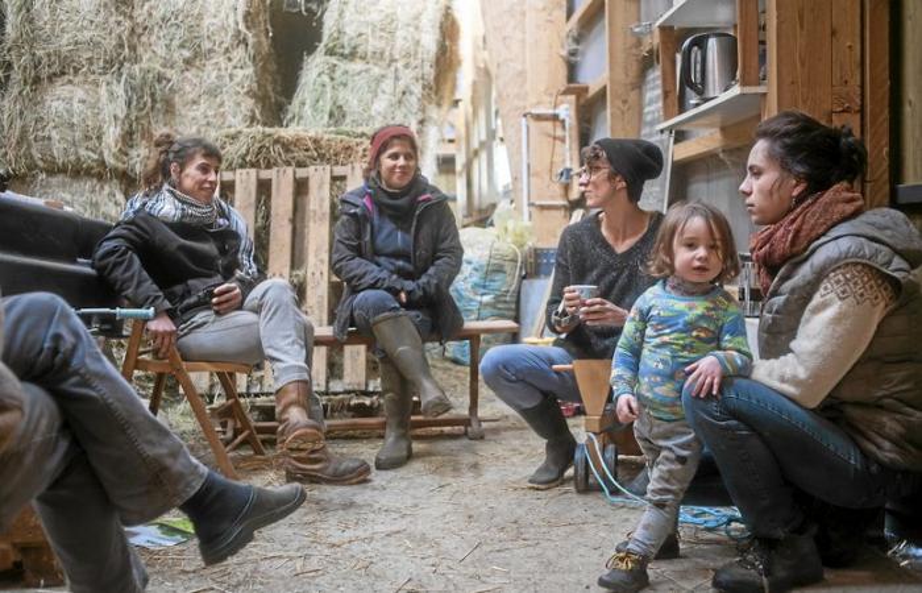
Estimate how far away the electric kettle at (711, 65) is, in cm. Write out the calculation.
Opposite edges: (707, 32), (707, 101)
Actual size ≈ 29.5 cm
Size in pixels = 101 − 32 = 69 px
Focal length ≈ 810 px
Distance from the camera = focal length × actual size ÷ size in pixels = 810 × 29.5 ÷ 69 = 346.3 cm
